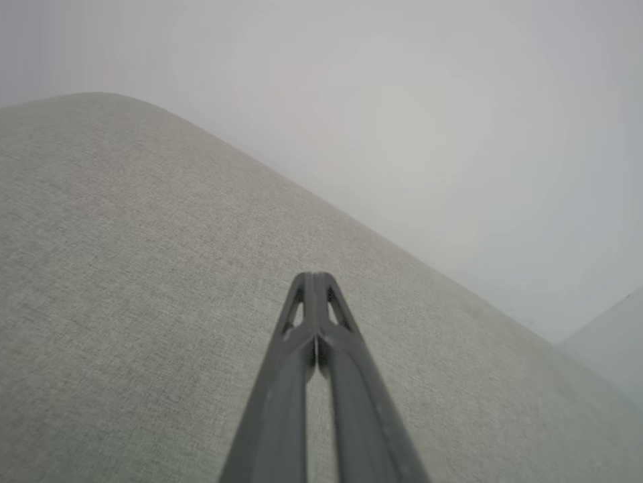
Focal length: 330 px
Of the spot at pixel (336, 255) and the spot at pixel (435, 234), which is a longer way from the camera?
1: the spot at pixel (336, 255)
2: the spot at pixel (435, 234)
2
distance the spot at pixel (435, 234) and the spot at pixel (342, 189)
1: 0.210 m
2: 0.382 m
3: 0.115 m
1
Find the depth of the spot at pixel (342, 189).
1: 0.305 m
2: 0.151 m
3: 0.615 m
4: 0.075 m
3
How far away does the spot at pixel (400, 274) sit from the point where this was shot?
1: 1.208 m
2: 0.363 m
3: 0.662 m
2
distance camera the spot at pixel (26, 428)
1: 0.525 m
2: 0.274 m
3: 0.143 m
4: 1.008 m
3
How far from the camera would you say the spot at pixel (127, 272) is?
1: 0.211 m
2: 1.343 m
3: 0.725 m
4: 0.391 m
1
